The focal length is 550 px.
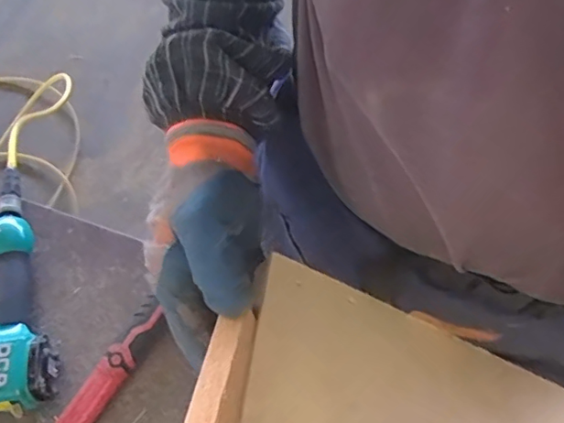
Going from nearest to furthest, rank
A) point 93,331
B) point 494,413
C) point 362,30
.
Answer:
point 362,30 < point 494,413 < point 93,331

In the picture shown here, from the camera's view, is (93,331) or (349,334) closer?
(349,334)

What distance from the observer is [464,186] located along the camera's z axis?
291mm

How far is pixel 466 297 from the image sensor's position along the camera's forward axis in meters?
0.377

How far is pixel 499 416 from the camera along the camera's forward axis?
41.8 cm

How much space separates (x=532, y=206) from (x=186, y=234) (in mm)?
182

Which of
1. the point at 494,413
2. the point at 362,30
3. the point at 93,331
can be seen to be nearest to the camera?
the point at 362,30

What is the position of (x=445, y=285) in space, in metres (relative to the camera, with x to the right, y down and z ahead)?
(0.106, 0.048, 0.377)

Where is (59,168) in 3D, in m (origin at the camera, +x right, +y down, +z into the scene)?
(-0.633, -0.124, 1.501)

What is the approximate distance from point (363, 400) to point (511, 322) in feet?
0.366

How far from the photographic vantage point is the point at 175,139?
365 mm

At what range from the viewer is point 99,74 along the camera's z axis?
1.673 metres

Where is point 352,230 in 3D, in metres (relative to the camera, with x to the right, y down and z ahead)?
(0.049, 0.013, 0.400)

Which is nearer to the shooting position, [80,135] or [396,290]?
[396,290]

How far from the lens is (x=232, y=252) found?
32.6cm

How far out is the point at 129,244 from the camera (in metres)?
0.588

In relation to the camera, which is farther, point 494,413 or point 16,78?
point 16,78

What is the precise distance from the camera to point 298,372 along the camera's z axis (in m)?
0.341

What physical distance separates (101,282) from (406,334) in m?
0.320

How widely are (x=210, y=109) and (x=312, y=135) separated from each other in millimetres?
72

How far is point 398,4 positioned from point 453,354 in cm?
27.5

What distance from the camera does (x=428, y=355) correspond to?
409mm

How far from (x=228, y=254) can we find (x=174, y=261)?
4.0 centimetres
